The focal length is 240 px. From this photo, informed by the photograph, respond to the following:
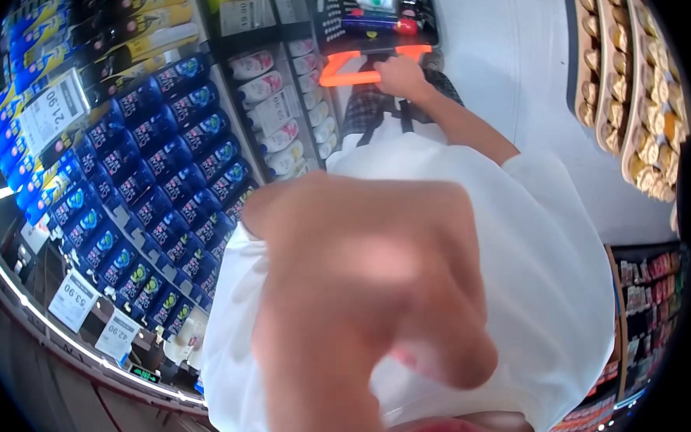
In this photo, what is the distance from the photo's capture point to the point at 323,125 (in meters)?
1.229

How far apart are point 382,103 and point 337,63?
16.8 centimetres

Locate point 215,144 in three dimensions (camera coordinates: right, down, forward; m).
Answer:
(-0.372, -0.199, 0.593)

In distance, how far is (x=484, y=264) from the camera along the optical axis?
16.9 cm

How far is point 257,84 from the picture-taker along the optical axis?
742 mm

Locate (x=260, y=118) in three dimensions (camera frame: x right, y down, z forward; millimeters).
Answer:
(-313, -357, 799)

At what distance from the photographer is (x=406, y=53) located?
532 millimetres

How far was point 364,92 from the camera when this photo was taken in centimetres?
65.1

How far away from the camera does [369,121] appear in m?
0.586

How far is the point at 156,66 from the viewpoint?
416 millimetres

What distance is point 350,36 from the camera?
72.4cm

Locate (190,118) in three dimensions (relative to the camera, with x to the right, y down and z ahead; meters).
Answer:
(-0.420, -0.257, 0.513)

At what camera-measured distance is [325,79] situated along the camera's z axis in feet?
1.659

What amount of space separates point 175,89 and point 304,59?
2.255 ft
